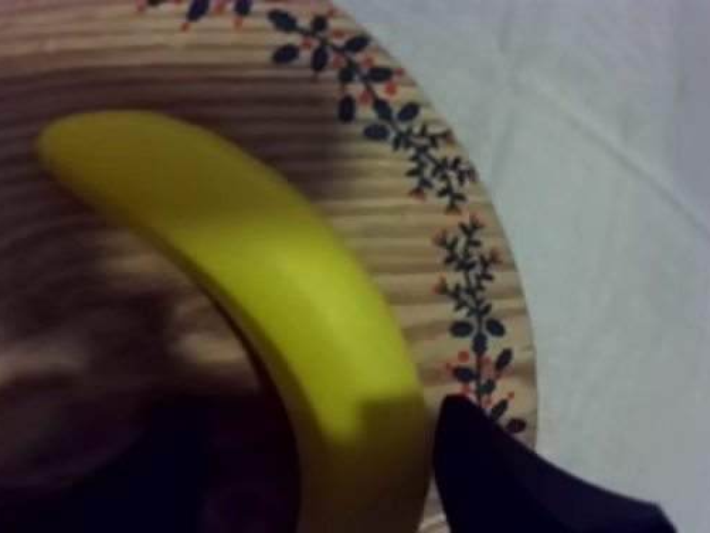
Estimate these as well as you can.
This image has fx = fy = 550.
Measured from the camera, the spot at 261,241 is 4.4 inches away.
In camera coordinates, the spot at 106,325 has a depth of 5.2 inches.
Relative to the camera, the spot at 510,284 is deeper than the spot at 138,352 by 1.6 inches.
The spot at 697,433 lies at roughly 9.8 inches from the camera.
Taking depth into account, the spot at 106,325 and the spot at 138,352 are 0.4 inches apart.
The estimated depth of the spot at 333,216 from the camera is 6.1 inches.
